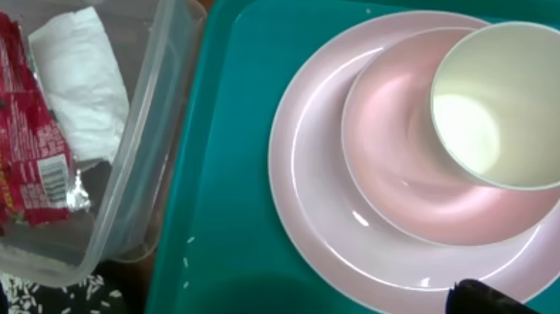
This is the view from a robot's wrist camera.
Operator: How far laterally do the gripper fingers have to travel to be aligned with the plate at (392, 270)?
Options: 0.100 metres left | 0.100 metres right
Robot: 0.100 metres right
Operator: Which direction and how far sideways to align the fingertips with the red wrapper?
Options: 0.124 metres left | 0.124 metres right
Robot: 0.124 metres left
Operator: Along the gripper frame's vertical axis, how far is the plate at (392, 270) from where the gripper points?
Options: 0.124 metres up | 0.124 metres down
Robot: 0.124 metres down
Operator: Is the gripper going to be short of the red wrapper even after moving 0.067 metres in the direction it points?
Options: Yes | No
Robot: Yes
